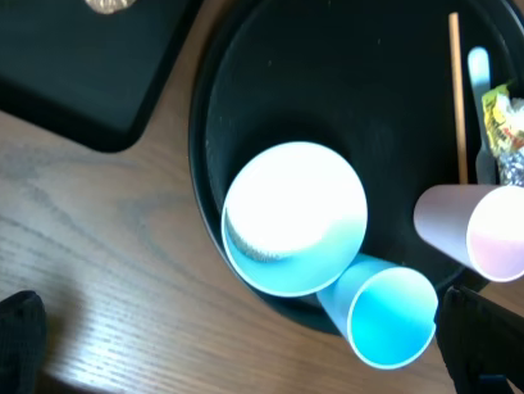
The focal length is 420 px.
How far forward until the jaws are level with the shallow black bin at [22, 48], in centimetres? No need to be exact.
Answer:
Ignoring sideways offset, the shallow black bin at [22, 48] is ahead of the fingertips along the gripper's pointing direction by 24 centimetres.
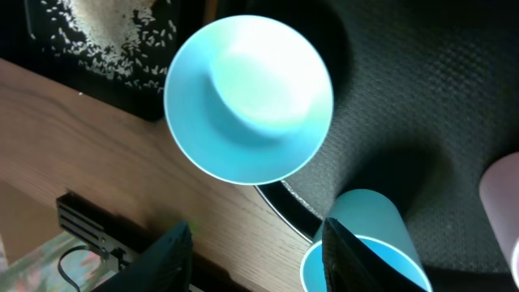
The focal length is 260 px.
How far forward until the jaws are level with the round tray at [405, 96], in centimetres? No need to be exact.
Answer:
Ignoring sideways offset, the round tray at [405, 96] is ahead of the fingertips along the gripper's pointing direction by 12 centimetres.
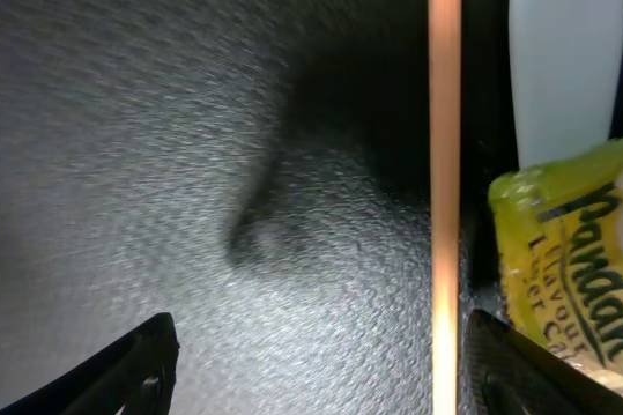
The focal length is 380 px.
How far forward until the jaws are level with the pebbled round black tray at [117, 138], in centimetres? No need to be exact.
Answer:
Ignoring sideways offset, the pebbled round black tray at [117, 138] is ahead of the fingertips along the gripper's pointing direction by 3 centimetres.
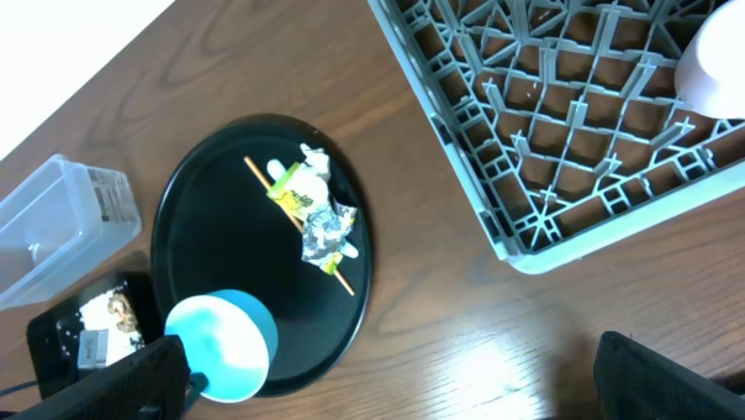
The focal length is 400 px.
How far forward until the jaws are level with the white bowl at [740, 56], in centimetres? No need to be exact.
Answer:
Ignoring sideways offset, the white bowl at [740, 56] is ahead of the fingertips along the gripper's pointing direction by 21 centimetres.
